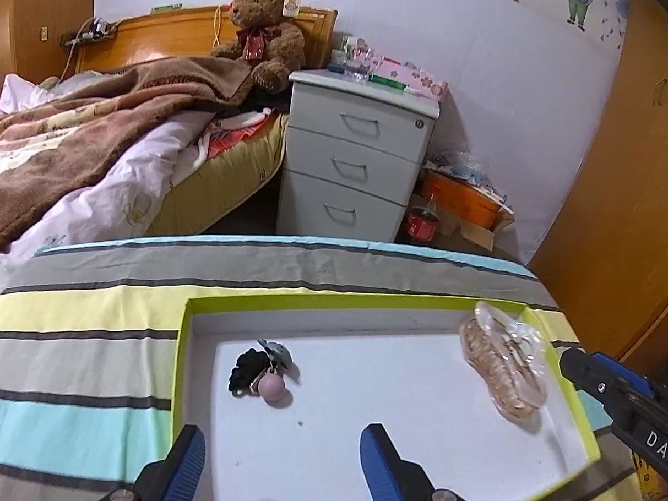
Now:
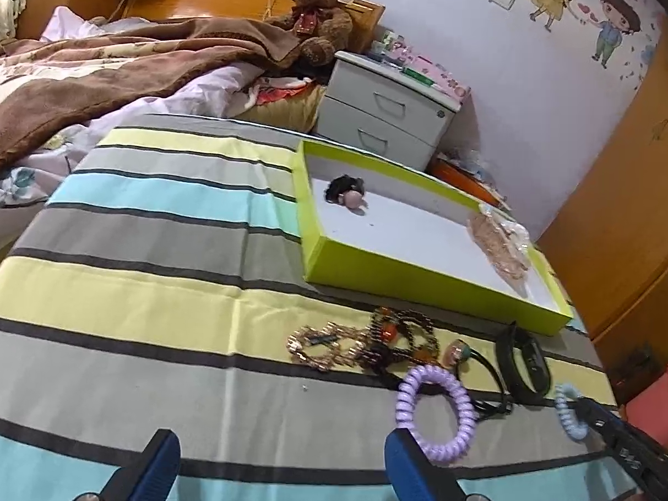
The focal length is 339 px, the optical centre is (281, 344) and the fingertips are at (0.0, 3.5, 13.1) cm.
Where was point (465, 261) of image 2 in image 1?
[451, 417]
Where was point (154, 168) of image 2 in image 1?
[27, 380]
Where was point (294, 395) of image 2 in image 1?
out of view
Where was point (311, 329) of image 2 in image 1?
out of view
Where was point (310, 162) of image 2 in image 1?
[205, 328]
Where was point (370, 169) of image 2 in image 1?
[303, 308]
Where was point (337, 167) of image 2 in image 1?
[250, 320]
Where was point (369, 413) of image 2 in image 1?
out of view
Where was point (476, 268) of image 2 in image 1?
[468, 421]
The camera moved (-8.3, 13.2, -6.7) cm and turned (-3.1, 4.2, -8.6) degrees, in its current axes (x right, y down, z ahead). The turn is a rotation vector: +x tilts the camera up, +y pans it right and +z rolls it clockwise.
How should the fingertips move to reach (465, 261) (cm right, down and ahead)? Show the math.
Match in image 1: (451, 417)
Lens distortion: too large to triangulate
Estimated depth ≈ 27.8 cm
Right of the camera ≈ 17.3 cm
Down from the camera ≈ -7.7 cm
From the fingertips = (right, down, depth) − fingertips = (17.3, -7.7, 27.8) − (0.0, 3.5, 13.1) = (17.3, -11.2, 14.7) cm
Between the fingers? no
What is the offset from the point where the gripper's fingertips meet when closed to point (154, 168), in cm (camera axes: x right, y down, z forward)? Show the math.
Match in image 1: (27, 380)
Lens distortion: too large to triangulate
Estimated depth ≈ 23.8 cm
Right of the camera ≈ -10.4 cm
Down from the camera ≈ -14.4 cm
From the fingertips = (right, down, depth) − fingertips = (-10.4, -14.4, 23.8) − (0.0, 3.5, 13.1) = (-10.4, -17.9, 10.7) cm
Between the fingers? no
